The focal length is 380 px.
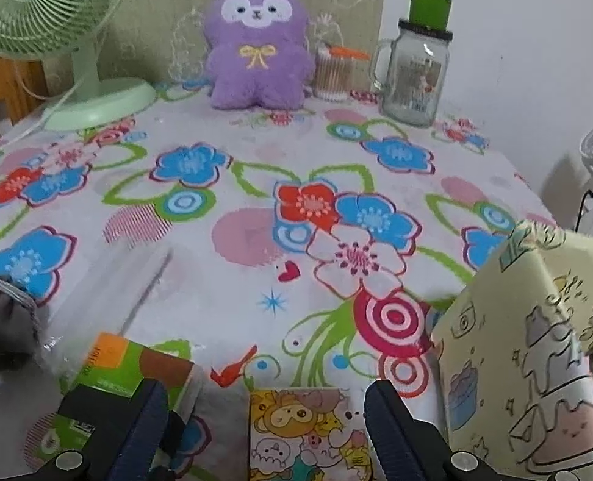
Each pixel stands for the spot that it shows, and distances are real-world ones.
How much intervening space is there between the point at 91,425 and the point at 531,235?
194 mm

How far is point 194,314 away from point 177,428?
0.075m

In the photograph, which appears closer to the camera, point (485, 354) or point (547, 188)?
point (485, 354)

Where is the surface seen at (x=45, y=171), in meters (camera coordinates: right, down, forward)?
(-0.258, -0.082, 0.325)

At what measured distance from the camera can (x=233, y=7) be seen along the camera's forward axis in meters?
0.421

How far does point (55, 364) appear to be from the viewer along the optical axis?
0.550 ft

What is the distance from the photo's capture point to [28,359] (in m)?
0.152

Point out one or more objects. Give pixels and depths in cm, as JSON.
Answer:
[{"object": "yellow cartoon-printed tissue pack", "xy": [307, 475], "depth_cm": 12.2}, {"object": "flowered worktop", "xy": [243, 233], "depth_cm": 26.6}, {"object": "pale yellow cartoon fabric bin", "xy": [573, 384], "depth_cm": 8.2}]

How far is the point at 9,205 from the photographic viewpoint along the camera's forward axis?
27.8 cm

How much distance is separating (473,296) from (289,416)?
9.8 cm

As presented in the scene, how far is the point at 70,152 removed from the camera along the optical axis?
35.6 cm

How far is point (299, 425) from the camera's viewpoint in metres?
0.138

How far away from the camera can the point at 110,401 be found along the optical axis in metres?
0.135

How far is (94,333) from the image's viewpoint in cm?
18.8

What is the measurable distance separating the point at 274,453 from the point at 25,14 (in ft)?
1.477

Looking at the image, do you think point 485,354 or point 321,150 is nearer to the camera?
point 485,354

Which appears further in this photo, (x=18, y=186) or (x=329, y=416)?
(x=18, y=186)

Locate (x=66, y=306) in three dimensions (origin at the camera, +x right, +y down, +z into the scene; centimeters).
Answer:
(-14.3, 3.7, 20.0)
